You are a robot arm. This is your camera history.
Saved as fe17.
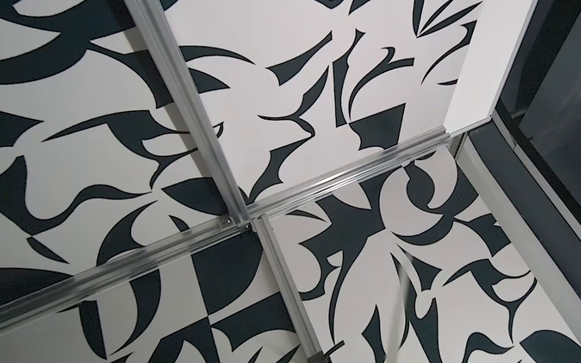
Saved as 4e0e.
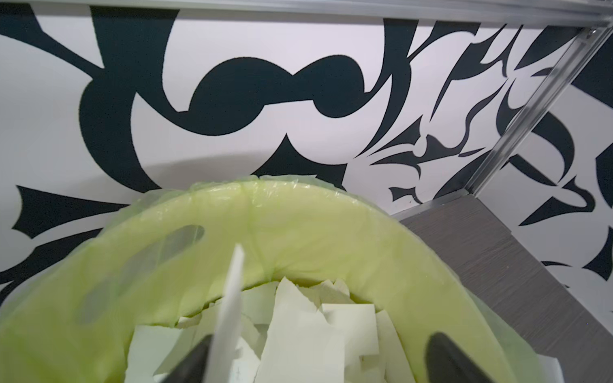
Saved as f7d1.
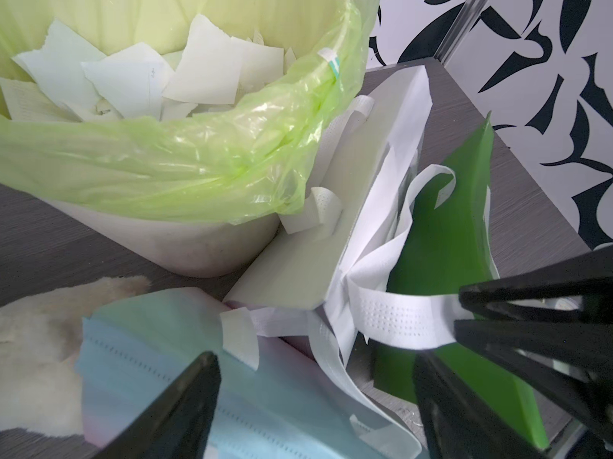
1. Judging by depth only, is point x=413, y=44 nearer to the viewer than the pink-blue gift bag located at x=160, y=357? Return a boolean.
false
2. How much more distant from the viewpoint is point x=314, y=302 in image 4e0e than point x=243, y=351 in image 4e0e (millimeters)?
35 mm
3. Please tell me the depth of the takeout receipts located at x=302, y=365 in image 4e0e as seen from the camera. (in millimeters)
214 mm
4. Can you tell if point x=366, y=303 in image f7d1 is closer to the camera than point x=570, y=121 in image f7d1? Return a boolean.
true
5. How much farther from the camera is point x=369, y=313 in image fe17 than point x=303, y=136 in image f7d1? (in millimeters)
652 mm
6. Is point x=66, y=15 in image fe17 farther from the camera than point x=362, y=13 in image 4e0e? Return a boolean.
true
